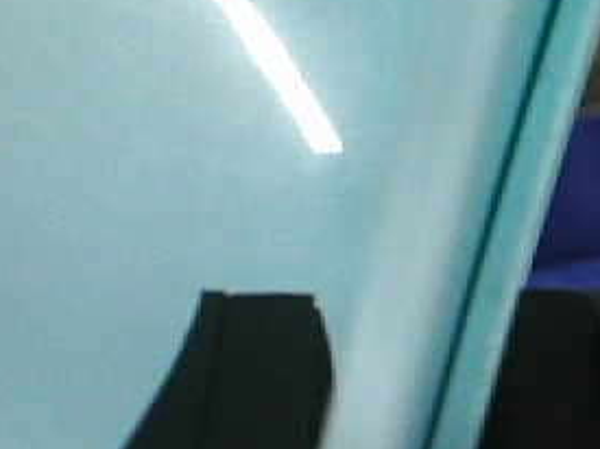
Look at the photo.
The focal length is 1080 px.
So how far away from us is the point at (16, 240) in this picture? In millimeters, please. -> 204 mm
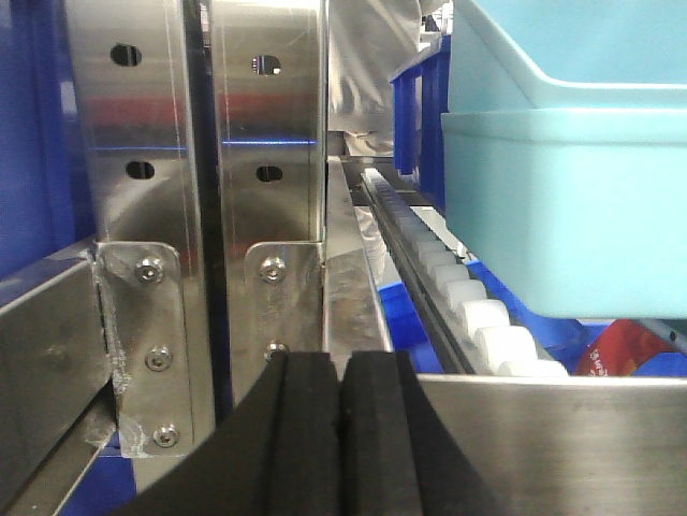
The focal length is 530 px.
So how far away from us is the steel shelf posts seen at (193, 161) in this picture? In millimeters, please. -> 249 mm
